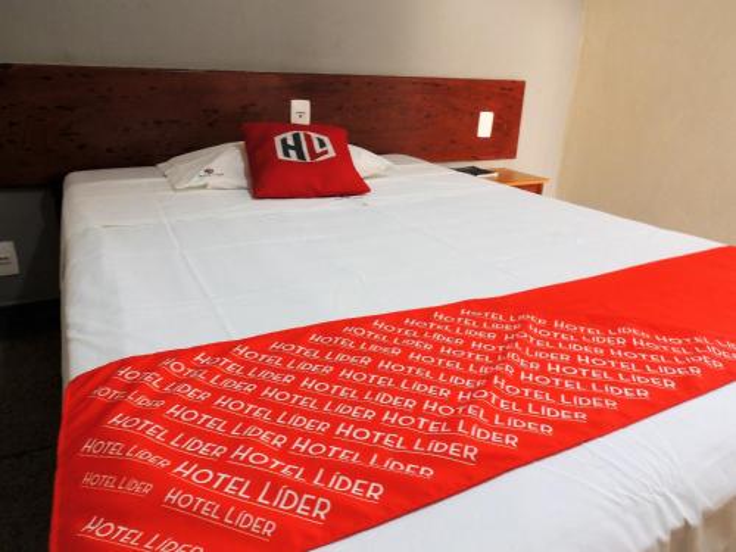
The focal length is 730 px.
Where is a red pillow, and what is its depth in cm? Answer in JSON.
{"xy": [301, 161], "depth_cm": 196.7}
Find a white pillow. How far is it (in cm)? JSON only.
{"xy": [236, 168], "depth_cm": 199.7}
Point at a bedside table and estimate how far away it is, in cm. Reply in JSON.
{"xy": [518, 180], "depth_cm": 260.0}
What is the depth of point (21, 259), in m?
2.084
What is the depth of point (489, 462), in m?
1.015
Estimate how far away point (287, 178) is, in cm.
191.8
